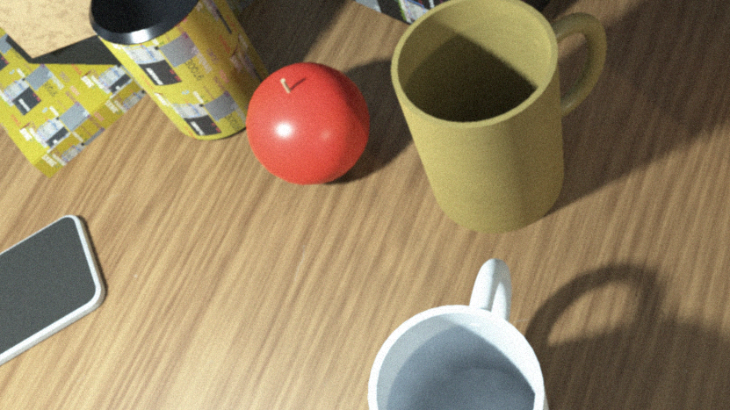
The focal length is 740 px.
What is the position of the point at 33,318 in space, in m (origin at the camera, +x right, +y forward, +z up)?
(-0.207, 0.464, -0.071)

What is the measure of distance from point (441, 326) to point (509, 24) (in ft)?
0.504

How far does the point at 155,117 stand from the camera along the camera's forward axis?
52.7 cm

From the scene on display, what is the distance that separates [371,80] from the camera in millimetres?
493

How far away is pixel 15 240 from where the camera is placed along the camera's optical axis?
50.9cm

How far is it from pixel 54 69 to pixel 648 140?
1.364 feet

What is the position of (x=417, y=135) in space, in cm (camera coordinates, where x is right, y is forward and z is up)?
(2.6, 35.9, 3.4)

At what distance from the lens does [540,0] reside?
472 millimetres

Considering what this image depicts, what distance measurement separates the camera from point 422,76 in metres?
0.387

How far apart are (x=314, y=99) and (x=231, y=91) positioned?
80 mm

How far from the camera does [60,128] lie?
519mm

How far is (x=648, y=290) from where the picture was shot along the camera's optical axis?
0.383 metres

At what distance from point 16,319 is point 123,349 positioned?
7.8cm

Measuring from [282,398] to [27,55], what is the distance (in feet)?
1.077

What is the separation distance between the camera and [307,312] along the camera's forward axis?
42.7 cm

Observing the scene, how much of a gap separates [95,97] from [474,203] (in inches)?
11.50

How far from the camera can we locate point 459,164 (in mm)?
356

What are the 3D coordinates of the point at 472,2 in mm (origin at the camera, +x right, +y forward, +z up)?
(52, 360, 99)
